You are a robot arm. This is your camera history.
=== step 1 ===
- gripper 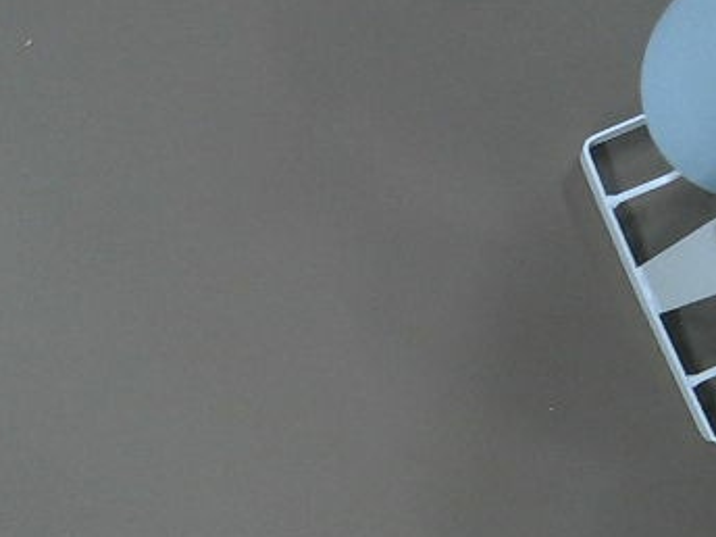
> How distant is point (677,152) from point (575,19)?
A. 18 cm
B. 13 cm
B
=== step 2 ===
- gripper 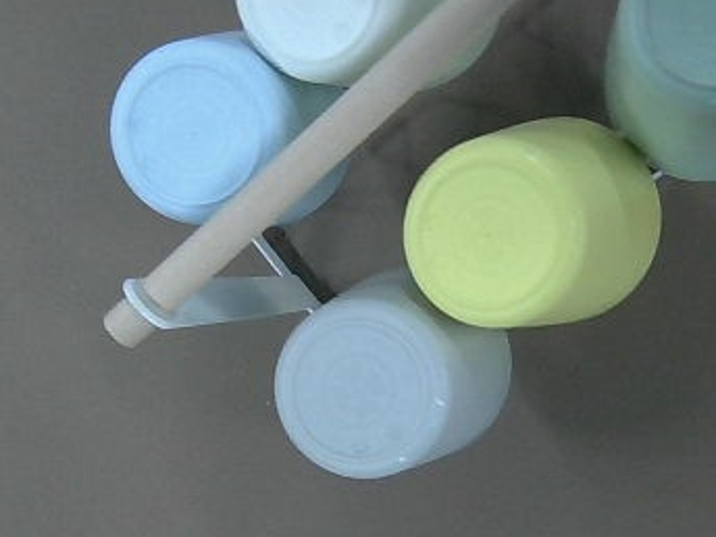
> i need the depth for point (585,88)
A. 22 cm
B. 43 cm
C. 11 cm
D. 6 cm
B
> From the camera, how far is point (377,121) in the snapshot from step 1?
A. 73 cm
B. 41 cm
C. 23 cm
B
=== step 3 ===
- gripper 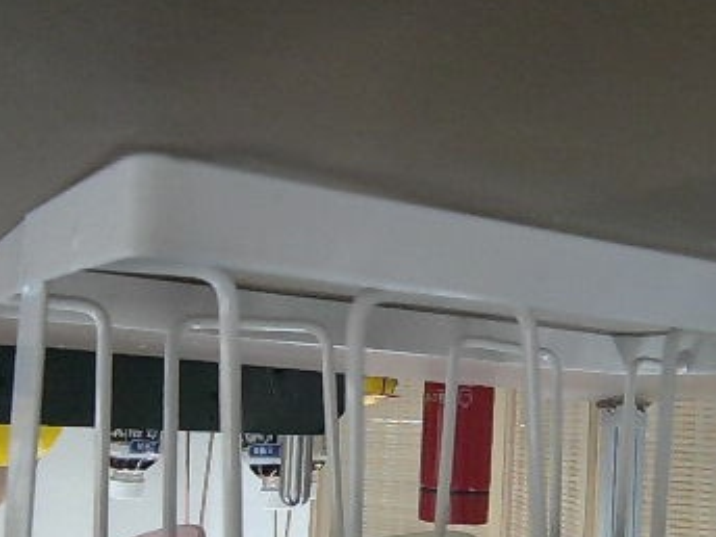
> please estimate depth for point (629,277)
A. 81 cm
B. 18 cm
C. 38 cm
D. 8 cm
B
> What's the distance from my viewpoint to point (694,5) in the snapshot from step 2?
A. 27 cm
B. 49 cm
A
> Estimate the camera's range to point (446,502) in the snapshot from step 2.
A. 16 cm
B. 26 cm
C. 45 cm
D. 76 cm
C
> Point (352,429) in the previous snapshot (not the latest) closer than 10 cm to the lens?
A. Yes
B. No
B
